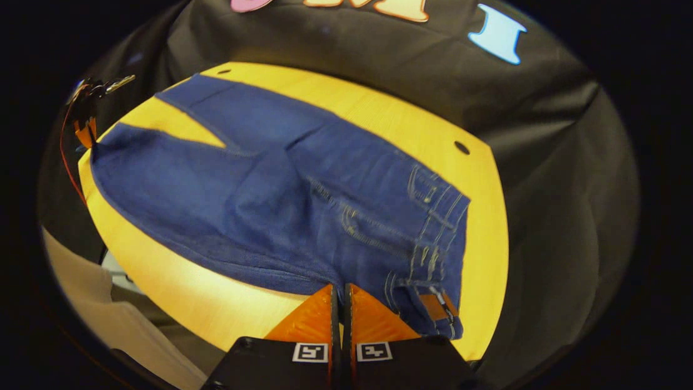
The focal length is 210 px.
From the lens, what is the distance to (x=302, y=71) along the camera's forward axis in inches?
21.12

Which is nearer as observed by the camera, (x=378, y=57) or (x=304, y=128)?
(x=304, y=128)

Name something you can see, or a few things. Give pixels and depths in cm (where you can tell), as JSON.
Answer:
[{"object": "jeans", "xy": [290, 200]}, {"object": "table", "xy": [378, 115], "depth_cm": 46.1}]

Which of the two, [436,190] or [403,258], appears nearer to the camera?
[403,258]

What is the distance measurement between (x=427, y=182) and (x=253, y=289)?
1.067ft

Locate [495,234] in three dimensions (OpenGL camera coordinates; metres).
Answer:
(0.305, -0.085, -0.320)

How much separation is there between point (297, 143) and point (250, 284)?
0.814 ft

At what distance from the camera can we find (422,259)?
0.239 metres

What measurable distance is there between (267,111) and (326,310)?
1.294 ft

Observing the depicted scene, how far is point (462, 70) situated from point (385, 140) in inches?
15.65

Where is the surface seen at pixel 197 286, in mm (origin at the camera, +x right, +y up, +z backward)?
(-166, -112, -154)

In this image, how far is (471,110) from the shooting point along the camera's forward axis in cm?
50.2

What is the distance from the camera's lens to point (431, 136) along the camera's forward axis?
1.559ft

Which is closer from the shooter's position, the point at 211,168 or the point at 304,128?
the point at 211,168

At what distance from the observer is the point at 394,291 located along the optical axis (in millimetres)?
205

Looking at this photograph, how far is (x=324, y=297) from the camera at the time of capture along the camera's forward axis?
0.122 m

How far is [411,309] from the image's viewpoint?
0.195 metres

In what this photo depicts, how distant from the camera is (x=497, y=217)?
0.350m
